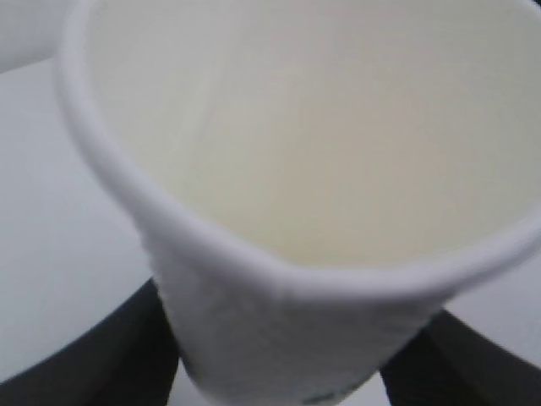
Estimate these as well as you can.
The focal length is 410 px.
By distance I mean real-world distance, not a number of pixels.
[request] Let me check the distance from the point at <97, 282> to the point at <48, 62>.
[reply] It comes to 272 mm.
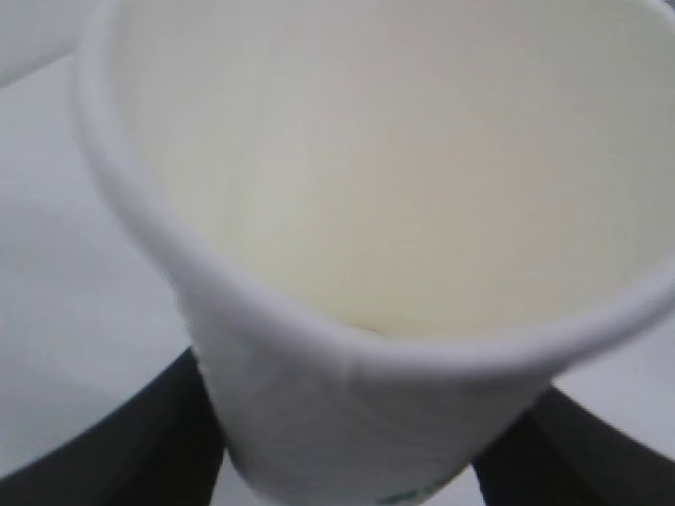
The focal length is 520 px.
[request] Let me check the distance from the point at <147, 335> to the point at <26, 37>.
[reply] It comes to 385 mm.
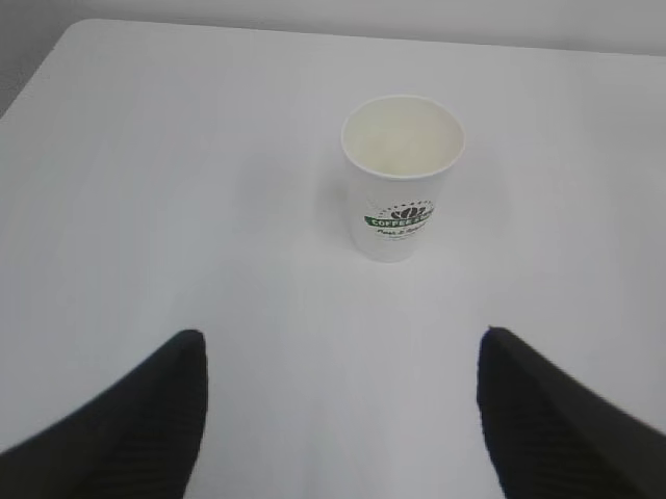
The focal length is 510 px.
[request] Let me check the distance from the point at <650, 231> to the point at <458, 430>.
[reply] It comes to 266 mm.
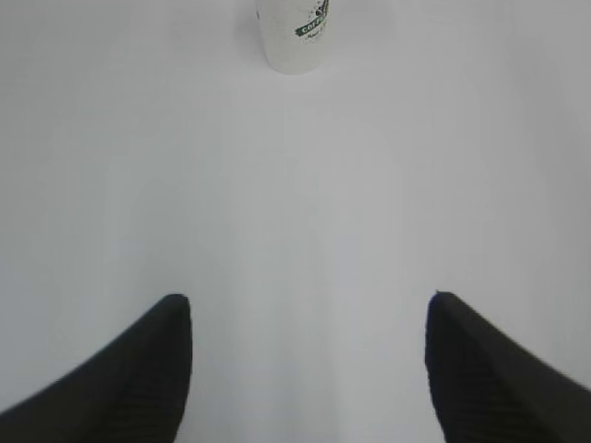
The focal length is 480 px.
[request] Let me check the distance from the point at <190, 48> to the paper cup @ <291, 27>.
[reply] It comes to 132 mm.
